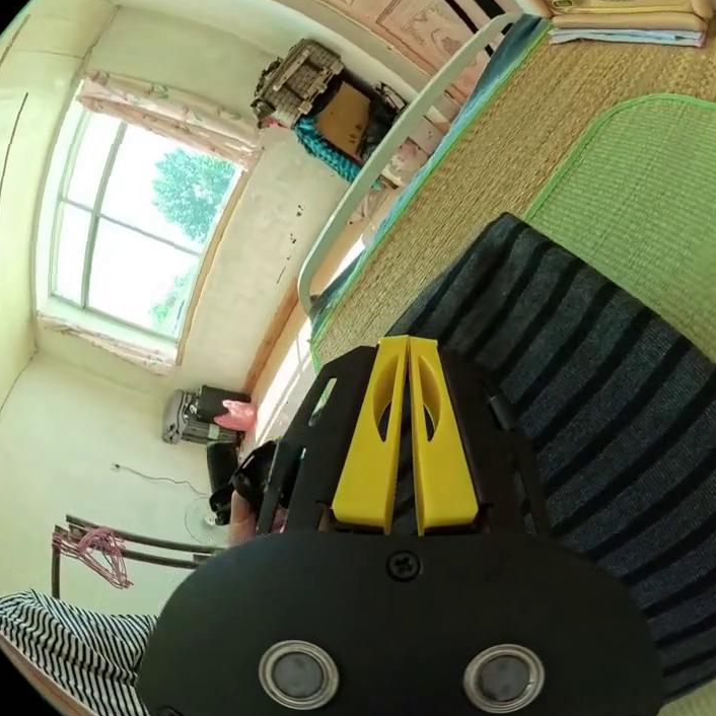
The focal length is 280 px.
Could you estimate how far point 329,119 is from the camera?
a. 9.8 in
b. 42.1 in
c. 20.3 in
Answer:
b. 42.1 in
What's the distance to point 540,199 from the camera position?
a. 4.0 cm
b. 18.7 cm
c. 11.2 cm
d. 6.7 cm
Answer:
b. 18.7 cm
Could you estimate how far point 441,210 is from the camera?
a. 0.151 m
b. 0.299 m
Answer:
b. 0.299 m
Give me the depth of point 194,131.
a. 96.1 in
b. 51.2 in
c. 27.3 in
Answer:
b. 51.2 in
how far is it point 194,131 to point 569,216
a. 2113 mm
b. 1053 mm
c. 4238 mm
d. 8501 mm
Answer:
a. 2113 mm
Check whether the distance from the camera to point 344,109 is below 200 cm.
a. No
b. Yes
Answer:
b. Yes
